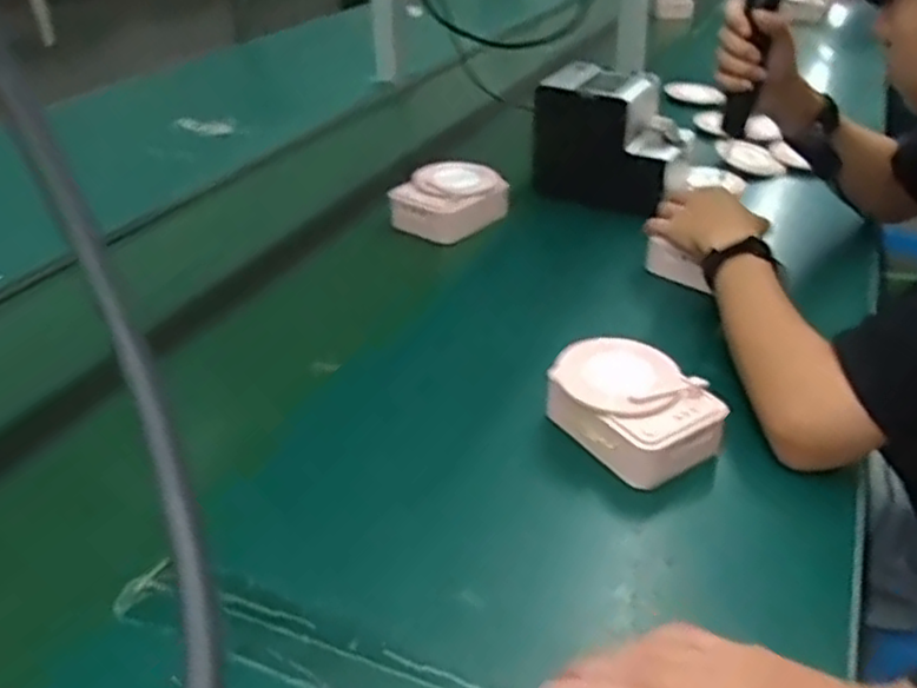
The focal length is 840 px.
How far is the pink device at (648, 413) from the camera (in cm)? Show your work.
Opposite edges: (566, 346), (704, 461)
Real size ≈ 14.8 cm
Apparent size = √((704 - 566)² + (461 - 346)²) = 180 px
Depth = focal length · real size / apparent size = 840 · 14.8 / 180 = 69.1 cm
